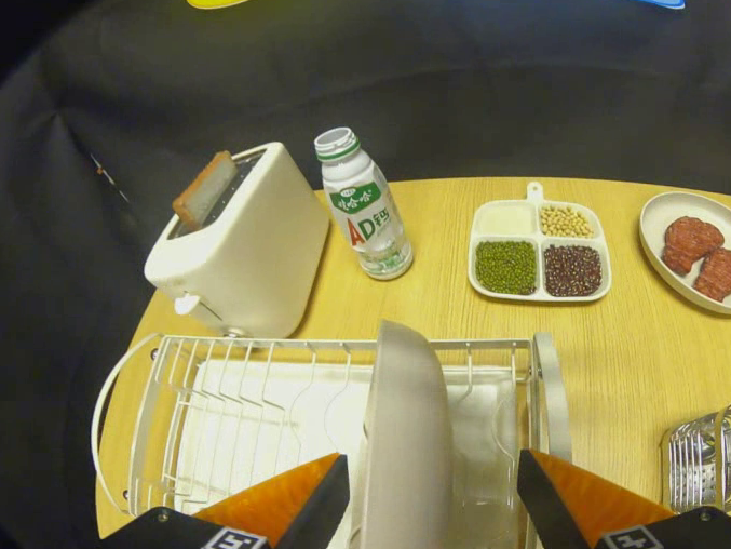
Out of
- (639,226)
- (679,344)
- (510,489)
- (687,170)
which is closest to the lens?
(510,489)

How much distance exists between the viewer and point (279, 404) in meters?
0.34

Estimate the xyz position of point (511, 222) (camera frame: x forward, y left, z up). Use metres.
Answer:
(0.393, -0.169, 0.076)

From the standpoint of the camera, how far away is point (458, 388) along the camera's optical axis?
28.4cm

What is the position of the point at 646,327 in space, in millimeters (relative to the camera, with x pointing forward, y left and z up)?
(263, -272, -52)

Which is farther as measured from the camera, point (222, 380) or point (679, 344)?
point (222, 380)

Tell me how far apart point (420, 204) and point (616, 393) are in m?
0.37

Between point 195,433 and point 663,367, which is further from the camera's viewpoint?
point 195,433

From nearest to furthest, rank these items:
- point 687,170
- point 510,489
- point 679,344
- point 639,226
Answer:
point 510,489 → point 679,344 → point 639,226 → point 687,170

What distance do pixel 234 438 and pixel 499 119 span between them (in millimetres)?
591

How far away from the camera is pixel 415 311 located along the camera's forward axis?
14.47 inches

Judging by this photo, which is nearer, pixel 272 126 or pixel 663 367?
pixel 663 367

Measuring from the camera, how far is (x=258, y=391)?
35.5cm

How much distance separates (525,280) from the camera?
1.094 ft

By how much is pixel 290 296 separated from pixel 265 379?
0.340 feet

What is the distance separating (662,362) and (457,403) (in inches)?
8.09

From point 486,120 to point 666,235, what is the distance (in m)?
0.32

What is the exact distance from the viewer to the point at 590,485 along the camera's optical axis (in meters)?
0.08

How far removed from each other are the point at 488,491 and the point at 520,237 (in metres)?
0.30

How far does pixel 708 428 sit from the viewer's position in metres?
0.13

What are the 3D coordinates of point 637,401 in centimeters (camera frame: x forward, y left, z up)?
(22.1, -23.3, -12.2)

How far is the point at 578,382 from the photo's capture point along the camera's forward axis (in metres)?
0.26

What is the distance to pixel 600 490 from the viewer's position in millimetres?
77
